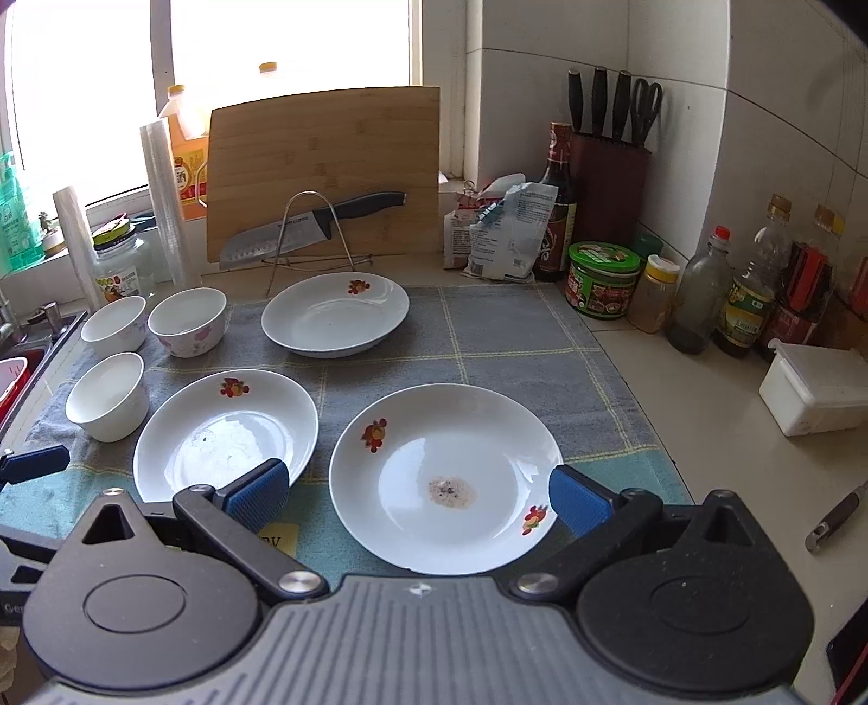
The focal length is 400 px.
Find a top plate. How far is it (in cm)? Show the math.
Location: (339, 314)
Edges: (261, 318), (407, 312)
Size in the image = sqrt((407 - 261)^2 + (318 - 312)^2) = 146 px
True size: about 18.0 cm
Depth = focal length * true size / size in the image = 400 * 18.0 / 146 = 49.3 cm
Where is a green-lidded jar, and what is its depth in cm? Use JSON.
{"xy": [604, 270], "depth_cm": 47.3}
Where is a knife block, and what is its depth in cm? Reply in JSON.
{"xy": [607, 170], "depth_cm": 49.5}
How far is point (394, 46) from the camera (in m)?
0.577
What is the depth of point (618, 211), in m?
0.534
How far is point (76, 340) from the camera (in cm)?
49.2
